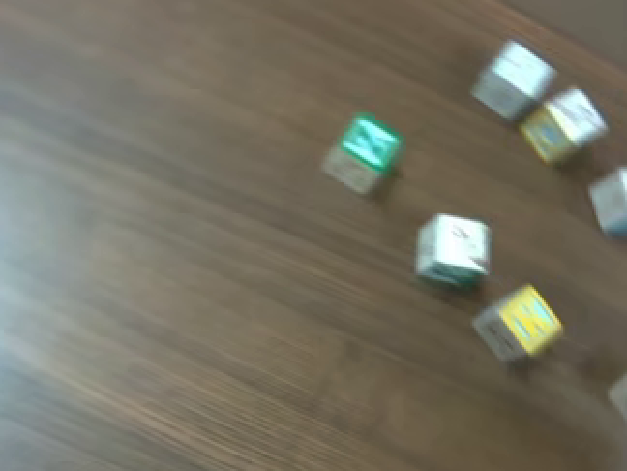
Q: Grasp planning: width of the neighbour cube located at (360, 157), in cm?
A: 3.4 cm
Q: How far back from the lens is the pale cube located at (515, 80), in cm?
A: 40.1 cm
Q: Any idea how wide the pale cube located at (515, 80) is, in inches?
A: 1.5 in
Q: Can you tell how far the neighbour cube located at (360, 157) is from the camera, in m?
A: 0.368 m
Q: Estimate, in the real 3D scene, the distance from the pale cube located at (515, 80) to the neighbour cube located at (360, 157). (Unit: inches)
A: 4.9 in
